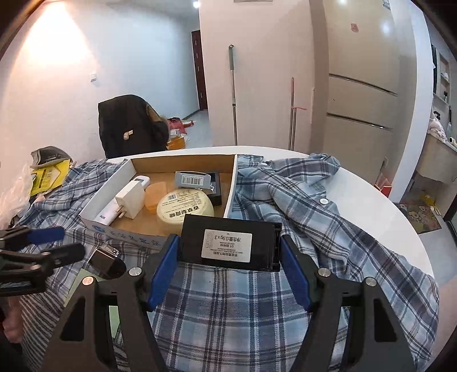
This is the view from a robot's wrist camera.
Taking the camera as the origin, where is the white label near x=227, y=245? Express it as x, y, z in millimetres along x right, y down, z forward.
[0, 35, 109]

